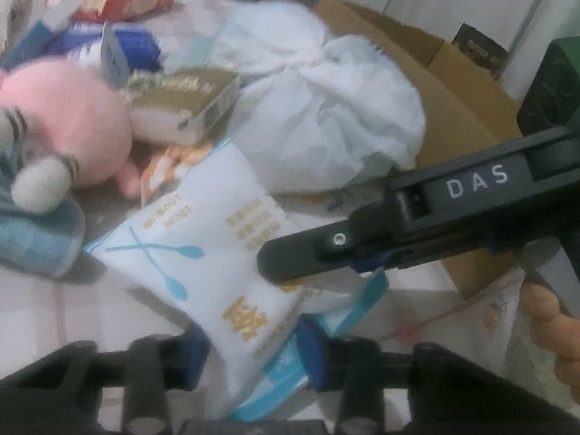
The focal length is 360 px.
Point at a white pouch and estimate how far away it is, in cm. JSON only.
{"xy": [192, 246], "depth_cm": 15.1}
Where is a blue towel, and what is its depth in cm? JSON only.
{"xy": [22, 237], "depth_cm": 16.1}
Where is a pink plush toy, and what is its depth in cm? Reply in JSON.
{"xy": [55, 101], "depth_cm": 17.4}
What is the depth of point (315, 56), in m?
0.26
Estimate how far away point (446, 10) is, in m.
1.27
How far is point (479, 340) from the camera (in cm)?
27.1
